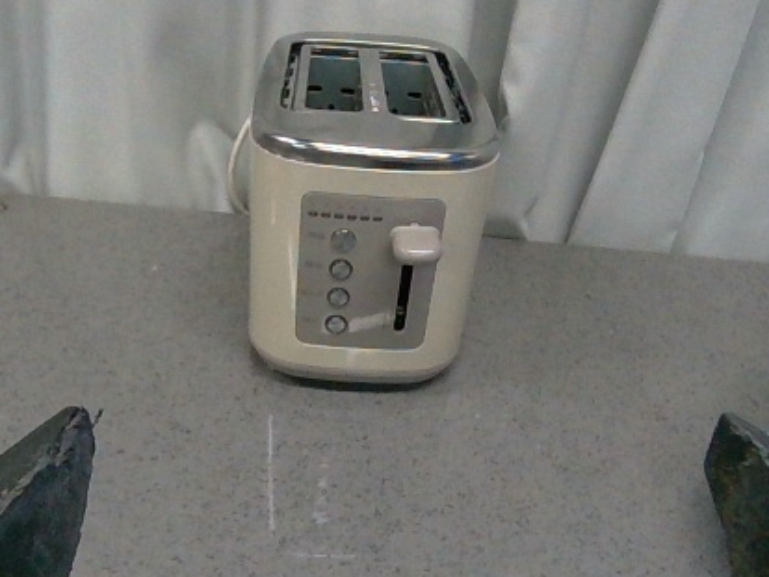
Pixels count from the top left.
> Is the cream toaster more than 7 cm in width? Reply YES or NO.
YES
